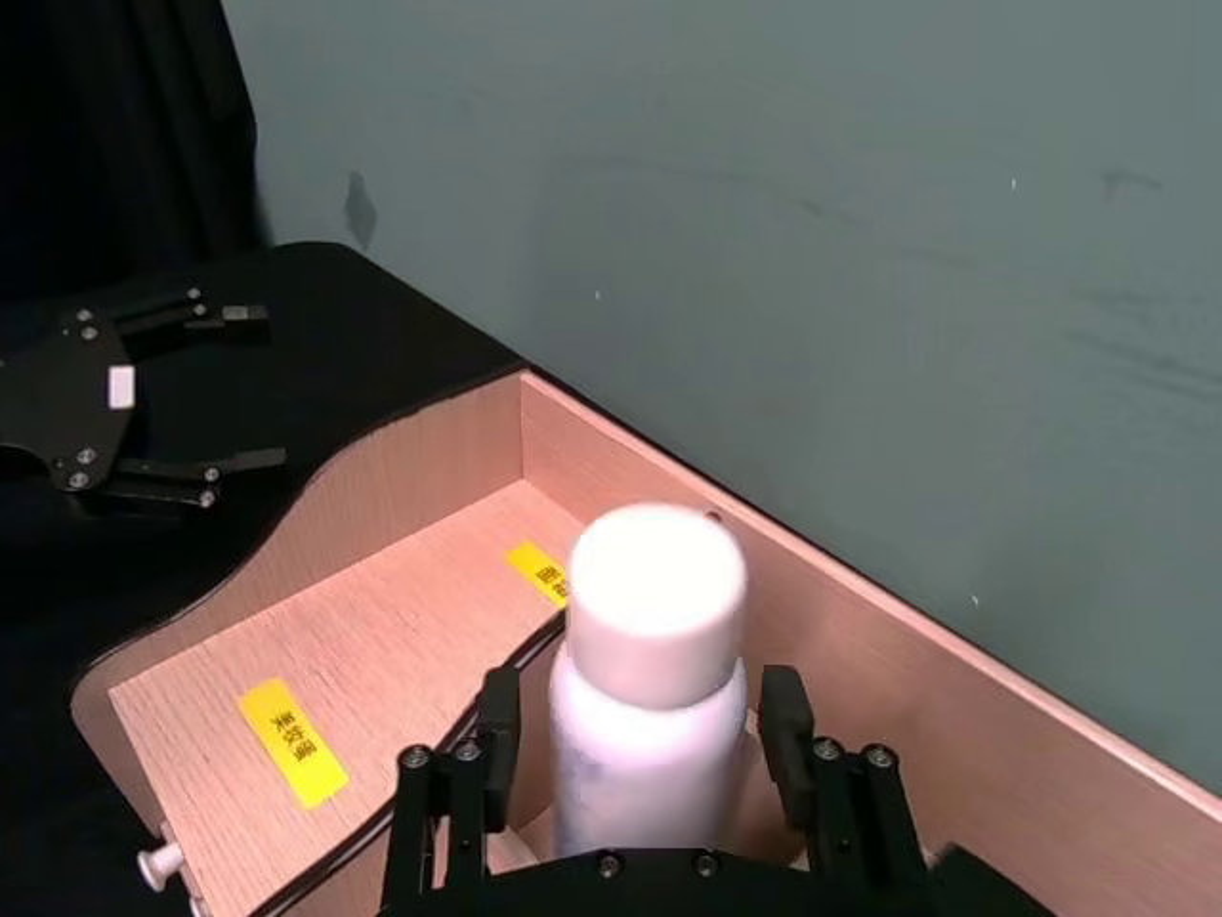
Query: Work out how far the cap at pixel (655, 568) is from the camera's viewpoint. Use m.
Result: 0.143 m
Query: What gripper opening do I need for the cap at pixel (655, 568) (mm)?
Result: 32 mm
